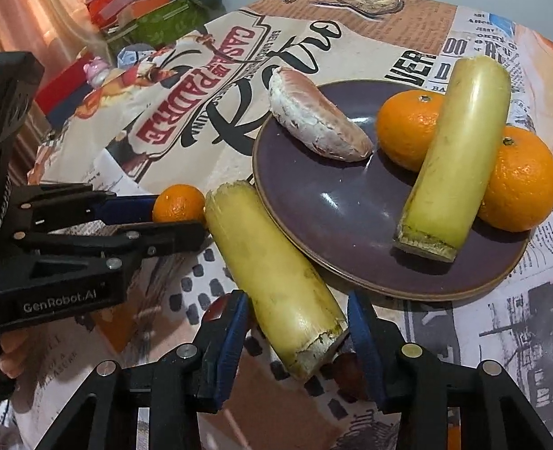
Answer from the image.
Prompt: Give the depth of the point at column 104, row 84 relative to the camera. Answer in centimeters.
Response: 32.7 cm.

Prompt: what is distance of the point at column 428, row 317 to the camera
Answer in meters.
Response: 0.118 m.

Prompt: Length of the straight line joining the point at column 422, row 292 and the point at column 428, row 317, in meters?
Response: 0.020 m.

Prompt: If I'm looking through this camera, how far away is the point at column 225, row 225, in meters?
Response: 0.142 m.

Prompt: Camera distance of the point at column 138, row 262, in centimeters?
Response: 11.9 cm.

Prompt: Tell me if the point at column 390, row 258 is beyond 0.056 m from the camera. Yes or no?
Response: Yes.

